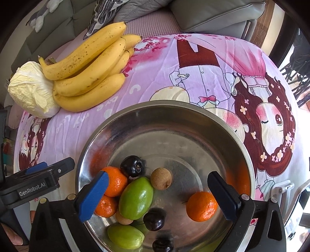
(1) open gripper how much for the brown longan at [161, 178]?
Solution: About 0.027 m across.
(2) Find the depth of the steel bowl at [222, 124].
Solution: It's about 0.120 m away.
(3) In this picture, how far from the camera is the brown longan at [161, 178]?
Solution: Somewhere near 0.126 m.
